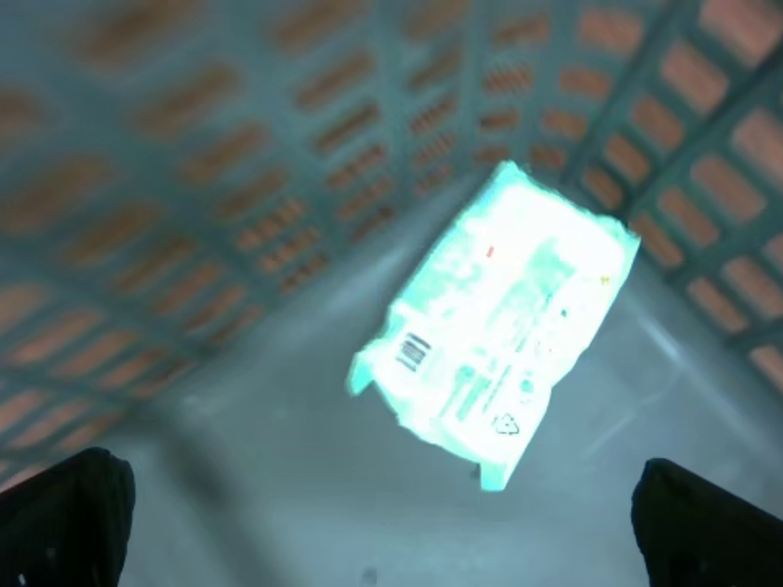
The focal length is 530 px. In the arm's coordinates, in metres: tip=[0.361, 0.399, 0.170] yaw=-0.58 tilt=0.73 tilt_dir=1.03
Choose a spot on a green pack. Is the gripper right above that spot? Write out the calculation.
Green pack: pixel (504, 299)
Going straight down, the gripper lands at: (387, 460)
Error right in the image ≈ 0.050 m
Error up in the image ≈ 0.068 m
Image right, in the arm's axes = (cos(yaw), sin(yaw)) = (cos(-0.58), sin(-0.58)) = (0.836, -0.548)
Image up, in the arm's axes = (-sin(yaw), cos(yaw)) = (0.548, 0.836)
Move = error right · image right + error up · image up = 0.050 · (0.836, -0.548) + 0.068 · (0.548, 0.836) = (0.079, 0.029) m
Target = tip + move = (0.361, 0.399) + (0.079, 0.029) = (0.440, 0.428) m
Length of the move = √(0.079² + 0.029²) = 0.084 m
Lined up (within 0.02 m)? 0.084 ≥ 0.02, so no
